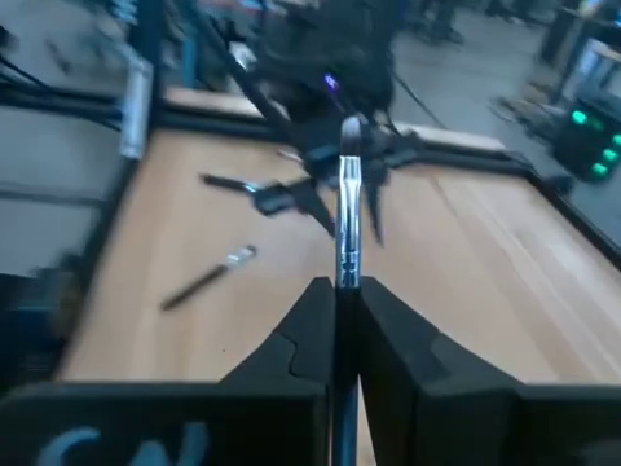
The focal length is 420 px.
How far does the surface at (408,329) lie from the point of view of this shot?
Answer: Roughly 7.5 centimetres
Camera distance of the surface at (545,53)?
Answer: Roughly 426.0 centimetres
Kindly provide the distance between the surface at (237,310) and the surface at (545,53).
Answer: Roughly 495.4 centimetres
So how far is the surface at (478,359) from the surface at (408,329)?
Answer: Roughly 1.3 centimetres
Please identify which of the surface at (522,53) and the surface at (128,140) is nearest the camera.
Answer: The surface at (128,140)
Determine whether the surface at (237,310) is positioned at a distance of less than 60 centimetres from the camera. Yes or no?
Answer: Yes
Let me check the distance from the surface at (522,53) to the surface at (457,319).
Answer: Roughly 491.8 centimetres
